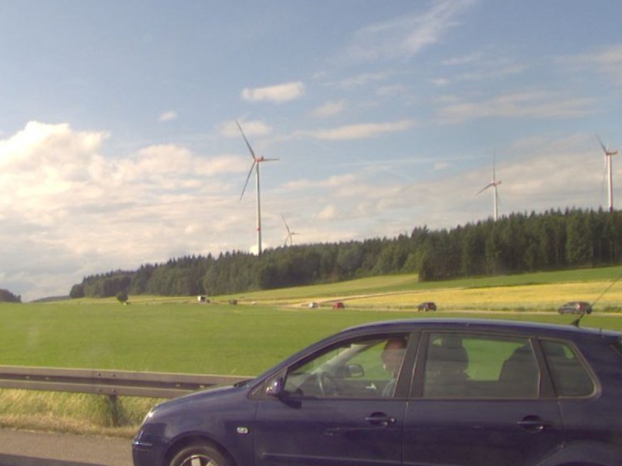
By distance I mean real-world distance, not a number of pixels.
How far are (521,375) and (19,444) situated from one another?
18.0ft

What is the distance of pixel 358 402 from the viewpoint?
22.0ft

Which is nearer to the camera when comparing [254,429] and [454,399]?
[254,429]

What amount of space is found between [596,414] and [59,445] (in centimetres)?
581

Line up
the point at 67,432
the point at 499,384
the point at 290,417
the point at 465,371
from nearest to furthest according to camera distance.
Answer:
the point at 290,417, the point at 465,371, the point at 499,384, the point at 67,432

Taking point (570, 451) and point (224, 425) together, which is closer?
point (570, 451)

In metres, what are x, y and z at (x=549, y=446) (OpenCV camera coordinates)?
(1.34, 1.20, 4.98)

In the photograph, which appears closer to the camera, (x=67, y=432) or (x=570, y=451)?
(x=570, y=451)

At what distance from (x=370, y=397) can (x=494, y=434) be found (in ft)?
6.10

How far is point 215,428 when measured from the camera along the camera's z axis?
5.65m

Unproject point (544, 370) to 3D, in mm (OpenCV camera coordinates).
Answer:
(1354, 802, 5175)

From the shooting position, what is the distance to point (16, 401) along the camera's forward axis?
13.9 metres

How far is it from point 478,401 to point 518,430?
0.90 metres

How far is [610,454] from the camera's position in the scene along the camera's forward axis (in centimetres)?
489

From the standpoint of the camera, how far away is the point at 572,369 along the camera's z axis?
604 centimetres

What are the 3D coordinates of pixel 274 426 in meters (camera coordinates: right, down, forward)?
(-0.25, 1.26, 5.47)

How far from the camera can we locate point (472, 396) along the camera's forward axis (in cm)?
610

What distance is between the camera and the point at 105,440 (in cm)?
902

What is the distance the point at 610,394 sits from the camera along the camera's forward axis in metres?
5.01

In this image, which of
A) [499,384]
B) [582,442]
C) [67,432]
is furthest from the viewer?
[67,432]

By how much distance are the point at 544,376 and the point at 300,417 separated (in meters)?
1.51

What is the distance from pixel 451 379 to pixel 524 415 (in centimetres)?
138

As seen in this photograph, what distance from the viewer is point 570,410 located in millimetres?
5049
